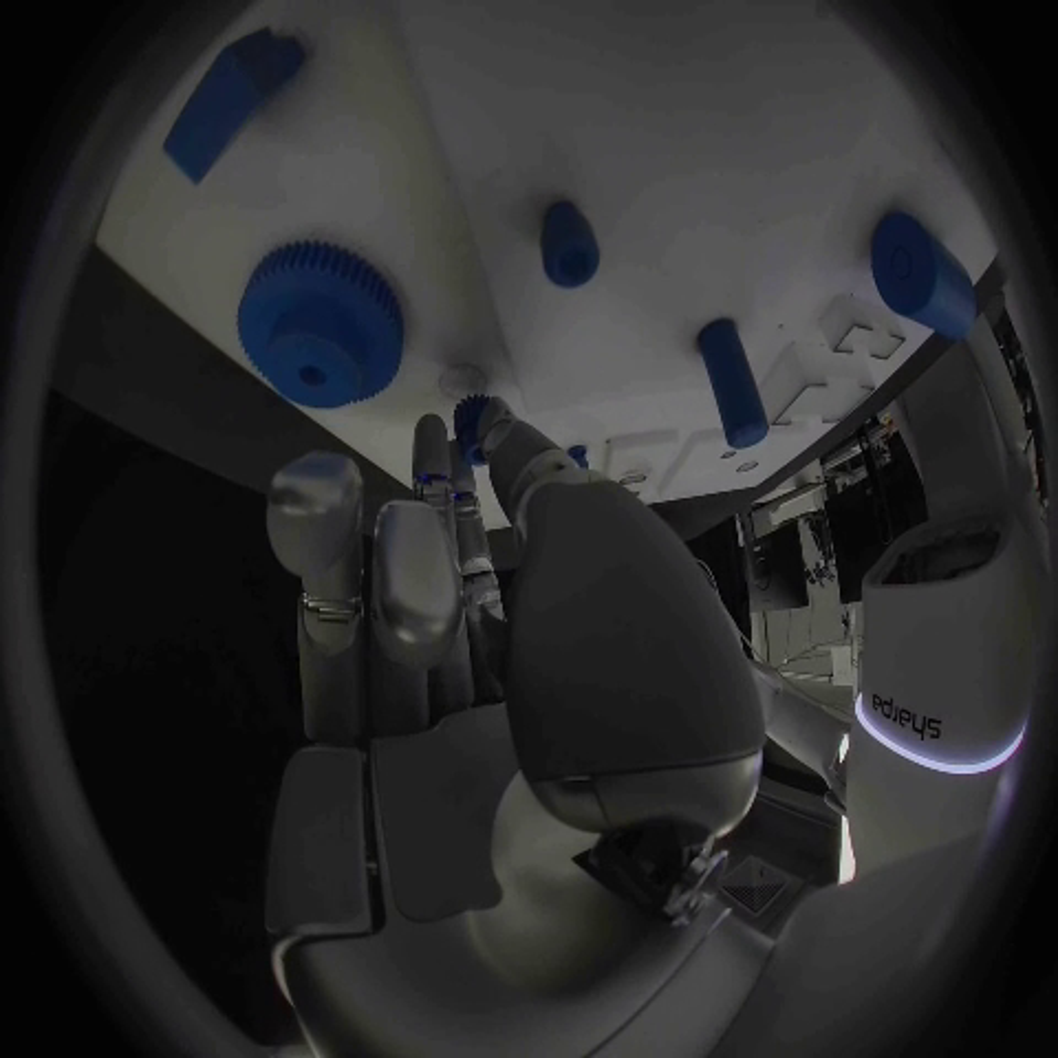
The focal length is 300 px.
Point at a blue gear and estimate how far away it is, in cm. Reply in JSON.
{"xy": [318, 320], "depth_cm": 7.0}
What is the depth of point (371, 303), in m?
0.076
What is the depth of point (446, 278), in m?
0.084
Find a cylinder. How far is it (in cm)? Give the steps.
Position in the image: (732, 380)
Endpoints: (714, 323), (751, 445)
Size in pixels = sqrt((751 - 714)**2 + (445 - 323)**2) = 127 px
Actual size ~ 3.9 cm
Depth = focal length * actual size / size in pixels = 300 * 3.9 / 127 = 9.2 cm
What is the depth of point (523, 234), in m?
0.063
